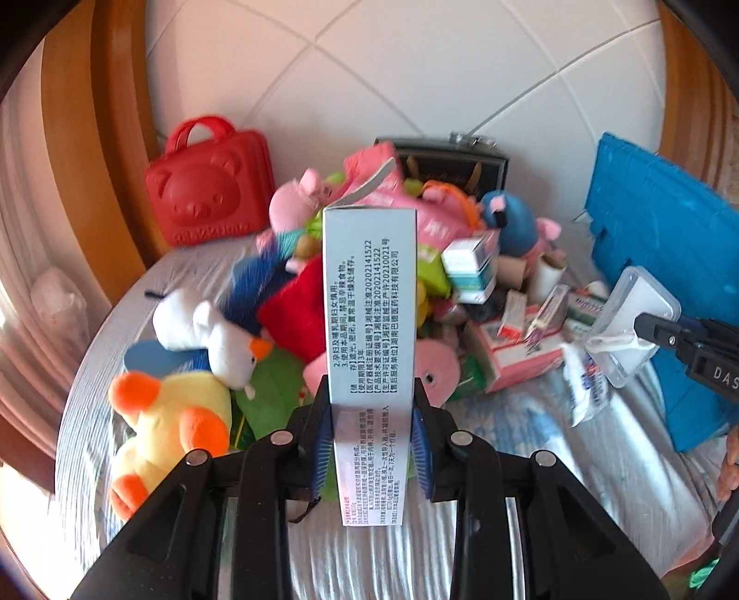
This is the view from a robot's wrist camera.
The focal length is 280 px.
camera range to point (349, 370) (centimetres)	10
point (380, 83) z-depth (centimetres)	46
point (509, 370) vs point (259, 163) nearer	point (509, 370)
